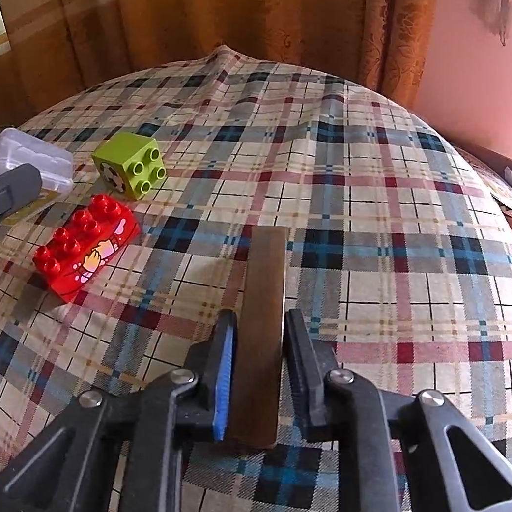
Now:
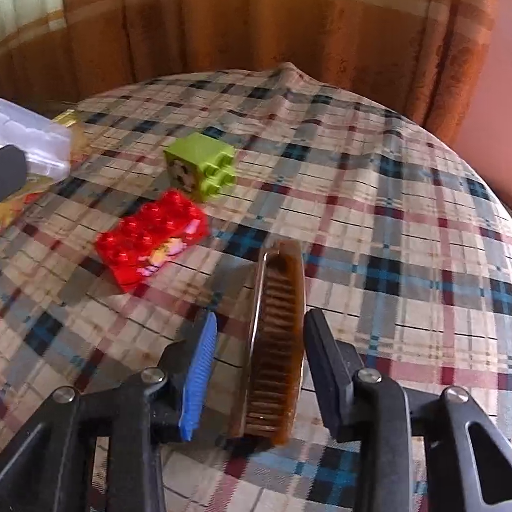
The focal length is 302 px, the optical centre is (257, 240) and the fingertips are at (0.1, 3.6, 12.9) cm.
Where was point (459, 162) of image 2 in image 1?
[409, 117]
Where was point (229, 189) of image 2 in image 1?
[160, 183]
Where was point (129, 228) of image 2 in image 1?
[61, 238]
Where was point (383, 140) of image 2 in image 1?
[321, 106]
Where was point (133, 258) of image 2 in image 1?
[68, 267]
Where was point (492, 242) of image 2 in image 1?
[450, 196]
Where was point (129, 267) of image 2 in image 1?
[66, 276]
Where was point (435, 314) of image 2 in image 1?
[385, 284]
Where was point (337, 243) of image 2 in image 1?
[271, 221]
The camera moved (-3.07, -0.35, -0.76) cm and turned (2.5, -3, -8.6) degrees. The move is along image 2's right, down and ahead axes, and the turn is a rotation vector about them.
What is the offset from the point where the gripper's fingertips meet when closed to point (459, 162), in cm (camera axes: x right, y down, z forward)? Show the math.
Match in image 1: (409, 117)
Lens distortion: too large to triangulate
Depth ≈ 22.9 cm
Right of the camera ≈ 18.8 cm
Down from the camera ≈ -7.2 cm
From the fingertips = (right, down, depth) − fingertips = (18.8, -7.2, 22.9) − (0.1, 3.6, 12.9) = (18.7, -10.8, 10.0) cm
Is that point where the fingertips would close? no
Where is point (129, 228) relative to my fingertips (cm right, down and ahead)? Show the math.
Match in image 1: (61, 238)
Lens distortion: too large to triangulate
Depth ≈ 15.8 cm
Right of the camera ≈ -7.2 cm
Down from the camera ≈ -0.7 cm
From the fingertips = (right, down, depth) − fingertips = (-7.2, -0.7, 15.8) − (0.1, 3.6, 12.9) = (-7.3, -4.3, 2.9) cm
Is that point where the fingertips would close? no
